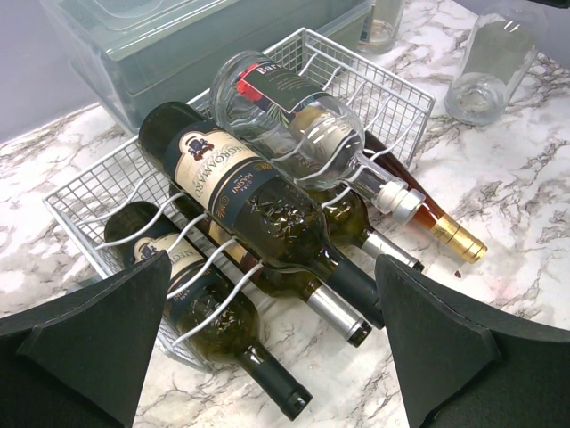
Operator: Looking at this frame, how far are the fingertips from the dark labelled bottle at (301, 284)?
Robot: Looks like 9.1 inches.
Operator: If the gripper moves 4 inches in the direction it points, is it still short of the dark wine bottle at (349, 225), or not?
Robot: Yes
Operator: Need to know: does aligning with the dark wine bottle at (349, 225) require a leftward move of the jaws?
Robot: No
